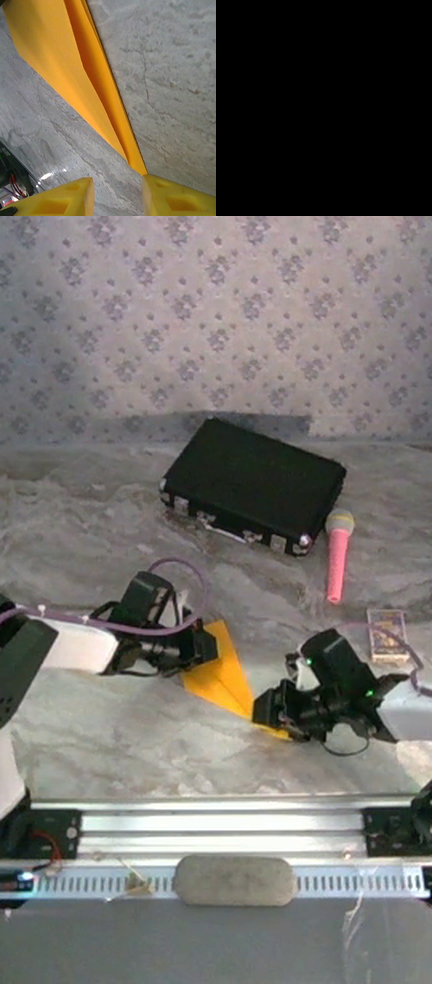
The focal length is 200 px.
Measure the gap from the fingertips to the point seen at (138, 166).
13mm
